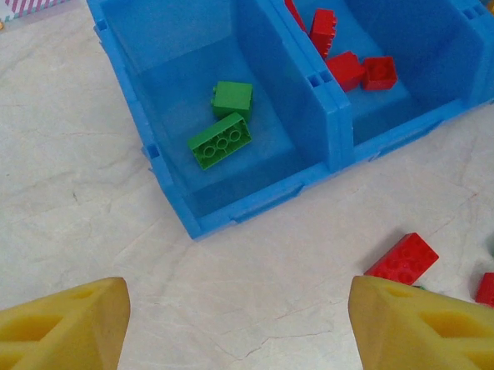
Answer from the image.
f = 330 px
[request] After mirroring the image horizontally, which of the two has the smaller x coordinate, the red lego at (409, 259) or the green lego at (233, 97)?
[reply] the red lego
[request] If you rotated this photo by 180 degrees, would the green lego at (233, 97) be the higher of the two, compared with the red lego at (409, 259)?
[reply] no
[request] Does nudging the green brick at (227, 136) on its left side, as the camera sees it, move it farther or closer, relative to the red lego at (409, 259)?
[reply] closer
